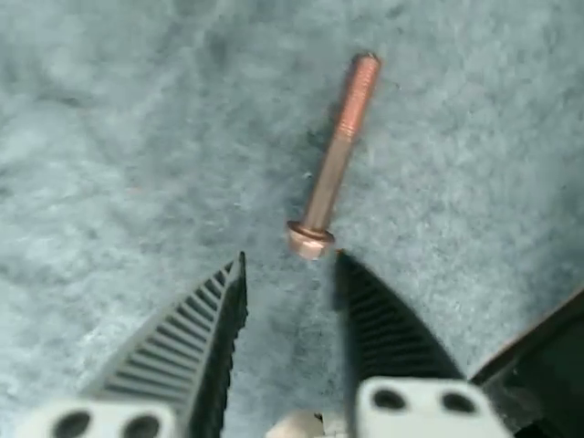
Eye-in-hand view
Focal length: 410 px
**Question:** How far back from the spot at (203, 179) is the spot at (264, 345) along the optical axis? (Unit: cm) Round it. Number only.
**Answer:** 3

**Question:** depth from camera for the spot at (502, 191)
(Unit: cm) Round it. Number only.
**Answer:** 14

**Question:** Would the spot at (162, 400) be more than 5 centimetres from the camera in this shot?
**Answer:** Yes.

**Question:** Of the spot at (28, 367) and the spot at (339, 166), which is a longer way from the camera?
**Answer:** spot at (28, 367)

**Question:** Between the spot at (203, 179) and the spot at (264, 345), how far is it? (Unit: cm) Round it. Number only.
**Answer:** 7

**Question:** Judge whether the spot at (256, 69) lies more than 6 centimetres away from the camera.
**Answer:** Yes.

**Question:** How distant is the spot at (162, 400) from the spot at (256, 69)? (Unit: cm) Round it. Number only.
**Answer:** 9

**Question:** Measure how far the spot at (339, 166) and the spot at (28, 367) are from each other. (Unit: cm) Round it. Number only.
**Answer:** 15

